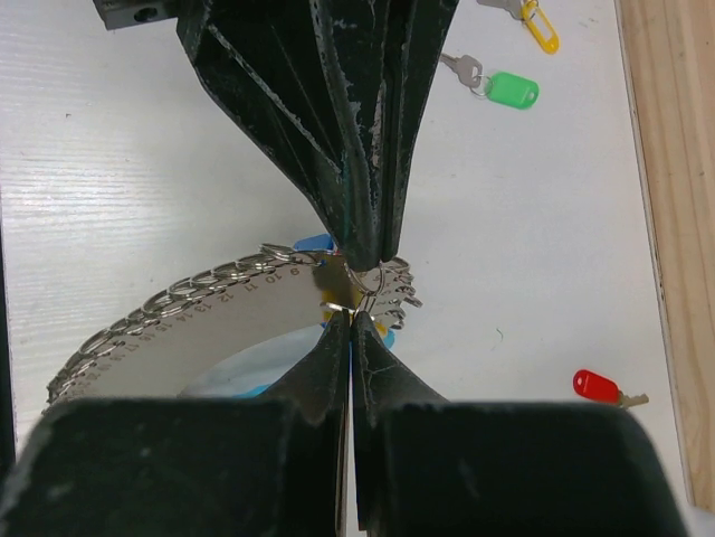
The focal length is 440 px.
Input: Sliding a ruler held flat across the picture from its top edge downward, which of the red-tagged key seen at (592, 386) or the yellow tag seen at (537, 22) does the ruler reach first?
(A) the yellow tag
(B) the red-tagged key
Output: A
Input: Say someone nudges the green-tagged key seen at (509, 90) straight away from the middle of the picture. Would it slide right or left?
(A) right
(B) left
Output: A
